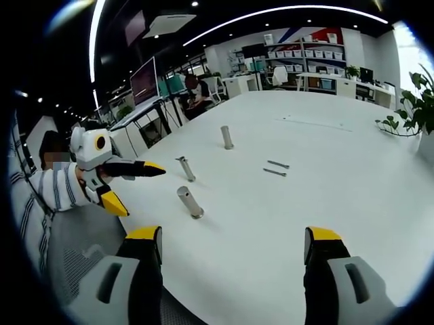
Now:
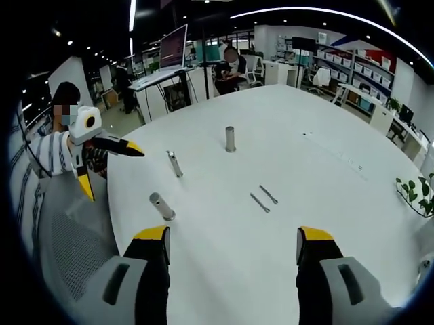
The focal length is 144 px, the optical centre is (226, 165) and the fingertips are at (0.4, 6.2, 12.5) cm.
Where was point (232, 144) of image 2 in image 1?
[230, 142]
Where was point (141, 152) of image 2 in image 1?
[161, 168]
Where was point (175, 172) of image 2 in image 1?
[188, 177]
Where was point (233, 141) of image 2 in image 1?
[230, 139]
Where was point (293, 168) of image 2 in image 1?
[288, 142]
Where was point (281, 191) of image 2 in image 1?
[288, 158]
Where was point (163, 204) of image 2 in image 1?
[191, 198]
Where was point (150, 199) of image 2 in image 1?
[178, 193]
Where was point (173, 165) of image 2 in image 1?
[185, 169]
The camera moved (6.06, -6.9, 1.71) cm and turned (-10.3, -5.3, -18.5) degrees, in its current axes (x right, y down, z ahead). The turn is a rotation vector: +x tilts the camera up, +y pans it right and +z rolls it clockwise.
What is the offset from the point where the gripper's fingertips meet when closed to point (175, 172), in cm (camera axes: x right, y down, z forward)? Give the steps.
In image 1: (188, 177)
Lens distortion: small
With the camera's turn undone = (188, 177) rotated by (10.3, 5.3, 18.5) degrees = (204, 141)
Parallax in y = 141 - 172 = -31 px
Pixels from centre = 141 - 165 = -24 px
Depth = (focal length * move down - pixels from centre * move ahead) / parallax = (144 * (-6.9) - (-24) * 1.71) / (-31) = (-993.6 - (-41.04)) / (-31) = -952.56 / (-31) = 30.7 cm
Right of the camera: about -11.2 cm
Down from the camera: about 1.5 cm
From the fingertips = (right, down, depth) - fingertips = (-11.2, 1.5, 30.7) - (0.4, 6.2, 12.5) = (-11.6, -4.7, 18.2) cm
Between the fingers? no
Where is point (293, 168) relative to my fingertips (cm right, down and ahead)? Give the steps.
In image 1: (288, 142)
Lens distortion: small
With the camera's turn undone = (288, 142) rotated by (10.3, 5.3, 18.5) degrees = (316, 138)
Parallax in y = 138 - 168 = -30 px
Pixels from centre = 138 - 165 = -27 px
Depth = (focal length * move down - pixels from centre * move ahead) / parallax = (144 * (-6.9) - (-27) * 1.71) / (-30) = (-993.6 - (-46.17)) / (-30) = -947.43 / (-30) = 31.6 cm
Right of the camera: about 15.9 cm
Down from the camera: about 0.7 cm
From the fingertips = (right, down, depth) - fingertips = (15.9, 0.7, 31.6) - (0.4, 6.2, 12.5) = (15.5, -5.5, 19.1) cm
Between the fingers? no
